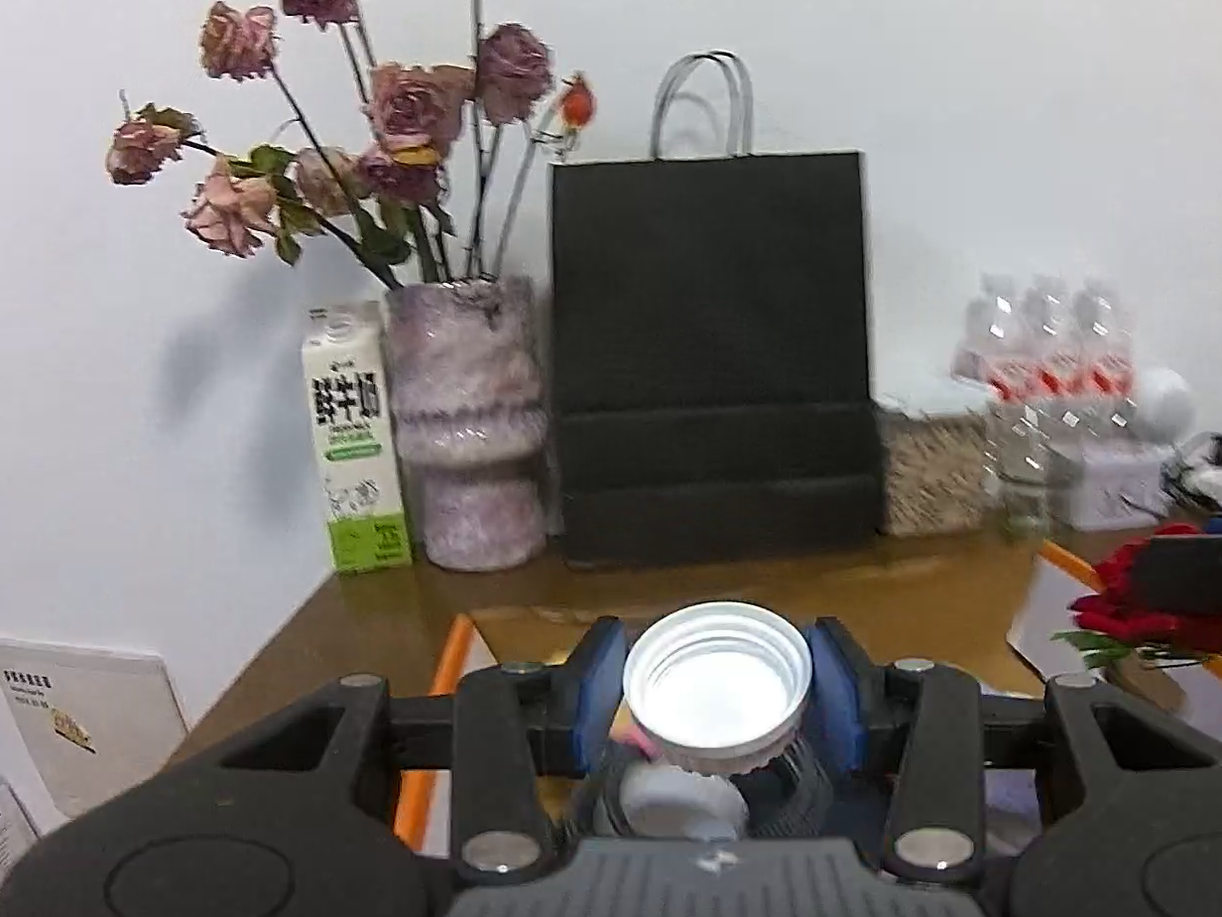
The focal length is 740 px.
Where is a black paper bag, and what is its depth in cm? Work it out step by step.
Position in the image: (712, 354)
Edge pixels: (697, 159), (726, 557)
Apparent size = √((726 − 697)² + (557 − 159)²) = 399 px
Actual size ≈ 32.4 cm
Distance from the camera = focal length × actual size / apparent size = 740 × 32.4 / 399 = 60.1 cm
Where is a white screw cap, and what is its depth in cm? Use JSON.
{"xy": [717, 672], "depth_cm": 14.0}
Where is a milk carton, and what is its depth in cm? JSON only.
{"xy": [360, 444], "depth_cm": 58.7}
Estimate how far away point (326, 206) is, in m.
0.54
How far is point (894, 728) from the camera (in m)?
0.10
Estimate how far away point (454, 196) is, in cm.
56.1
